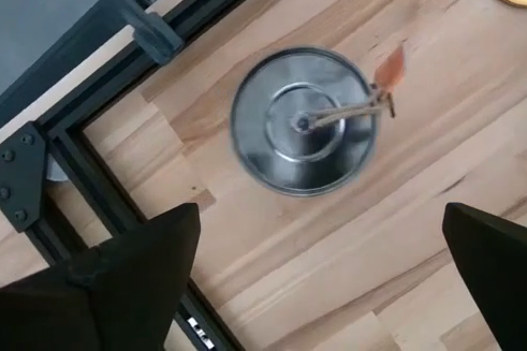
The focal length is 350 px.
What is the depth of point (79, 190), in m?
0.258
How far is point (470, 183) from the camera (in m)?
0.259
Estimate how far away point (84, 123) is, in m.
0.268
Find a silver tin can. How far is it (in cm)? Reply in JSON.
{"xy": [304, 81], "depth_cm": 17.4}
